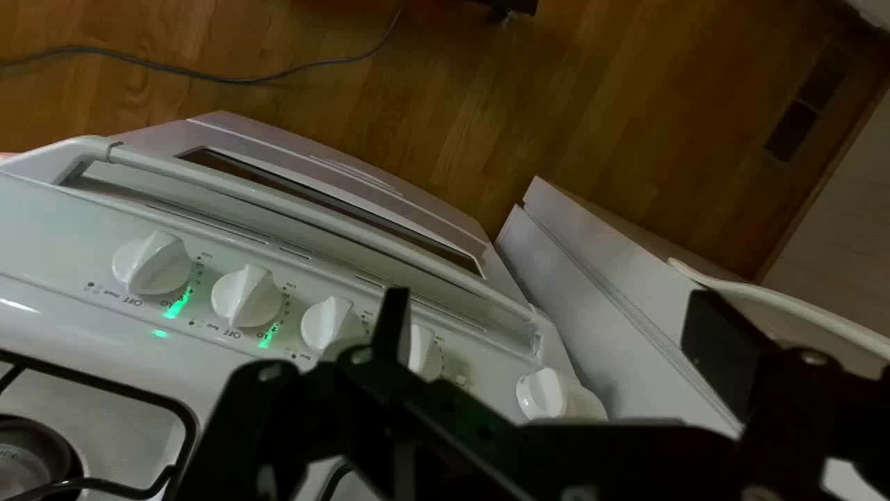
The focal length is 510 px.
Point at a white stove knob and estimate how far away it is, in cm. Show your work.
Position in the image: (149, 261)
Endpoints: (140, 239), (163, 293)
Apparent span = sqrt((163 - 140)^2 + (293 - 239)^2) = 59 px
Physical span ≈ 4.4 cm
Distance = focal length * physical span / apparent span = 510 * 4.4 / 59 = 38.0 cm
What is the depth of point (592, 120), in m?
1.284
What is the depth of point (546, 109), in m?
1.260
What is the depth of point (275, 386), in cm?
10.3
